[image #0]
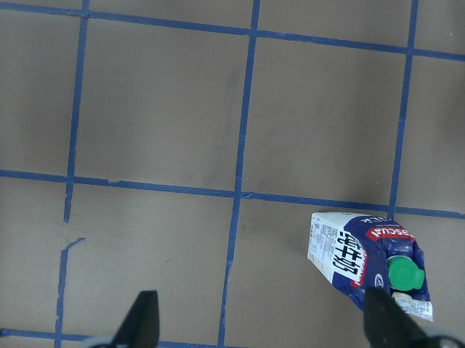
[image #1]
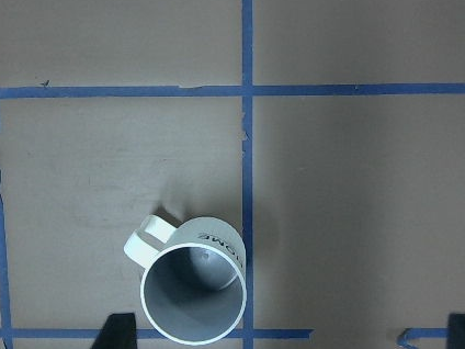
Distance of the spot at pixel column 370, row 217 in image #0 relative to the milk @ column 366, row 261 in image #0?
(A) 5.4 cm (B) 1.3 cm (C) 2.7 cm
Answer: A
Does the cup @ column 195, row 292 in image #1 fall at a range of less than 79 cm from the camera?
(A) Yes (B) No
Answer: A
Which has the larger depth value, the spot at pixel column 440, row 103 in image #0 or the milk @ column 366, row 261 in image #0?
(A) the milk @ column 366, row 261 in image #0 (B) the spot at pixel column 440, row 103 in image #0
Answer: B
